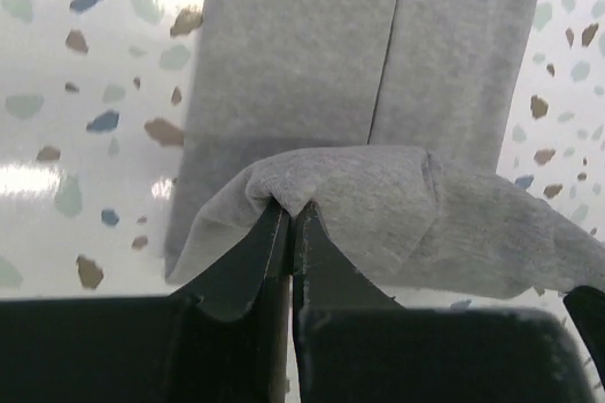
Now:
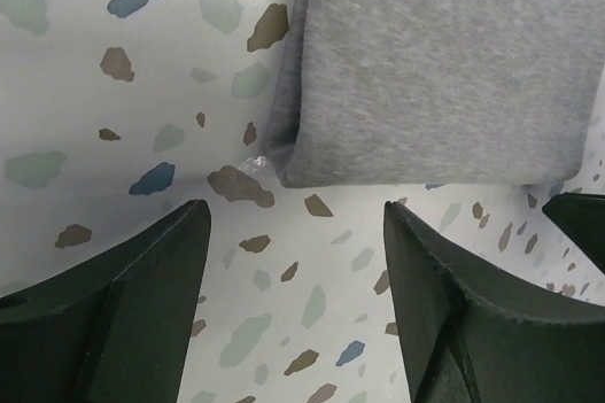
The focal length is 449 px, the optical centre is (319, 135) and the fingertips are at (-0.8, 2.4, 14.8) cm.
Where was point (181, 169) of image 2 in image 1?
[124, 116]
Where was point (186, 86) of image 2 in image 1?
[125, 58]
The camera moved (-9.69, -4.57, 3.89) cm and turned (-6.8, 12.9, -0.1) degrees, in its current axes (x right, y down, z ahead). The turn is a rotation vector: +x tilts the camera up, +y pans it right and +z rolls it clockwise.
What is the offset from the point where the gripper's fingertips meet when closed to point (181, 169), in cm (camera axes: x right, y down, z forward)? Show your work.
In image 1: (124, 116)
Lens distortion: small
Without the rotation = (124, 116) rotated by (6.8, -12.9, 0.1) degrees = (-16, 55)
Shift in x = -16 - 181 = -197 px
Pixels from centre = -16 - 319 = -335 px
Depth = (focal length · move right - pixels from centre · move ahead) / shift = (449 · (-9.69) - (-335) · 3.89) / (-197) = (-4350.81 - (-1303.15)) / (-197) = -3047.66 / (-197) = 15.5 cm
Right of the camera = (x - centre x) · depth / focal length = (181 - 319) · 15.5 / 449 = -4.8 cm
Down from the camera = (y - centre y) · depth / focal length = (169 - 135) · 15.5 / 449 = 1.2 cm
Offset = (right, down, depth) - fingertips = (-4.8, 1.2, 15.5) - (-0.8, 2.4, 14.8) = (-4.0, -1.2, 0.7) cm
Is that point where the fingertips would close? maybe
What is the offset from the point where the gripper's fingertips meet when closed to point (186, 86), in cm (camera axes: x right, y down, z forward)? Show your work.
In image 1: (125, 58)
Lens distortion: small
Without the rotation = (125, 58) rotated by (6.8, -12.9, 0.1) degrees = (-19, -14)
Shift in x = -19 - 186 = -205 px
Pixels from centre = -19 - 319 = -338 px
Depth = (focal length · move right - pixels from centre · move ahead) / shift = (449 · (-9.69) - (-338) · 3.89) / (-205) = (-4350.81 - (-1314.82)) / (-205) = -3035.99 / (-205) = 14.8 cm
Right of the camera = (x - centre x) · depth / focal length = (186 - 319) · 14.8 / 449 = -4.4 cm
Down from the camera = (y - centre y) · depth / focal length = (86 - 135) · 14.8 / 449 = -1.6 cm
Offset = (right, down, depth) - fingertips = (-4.4, -1.6, 14.8) - (-0.8, 2.4, 14.8) = (-3.6, -4.0, 0.0) cm
Is that point where the fingertips would close? no
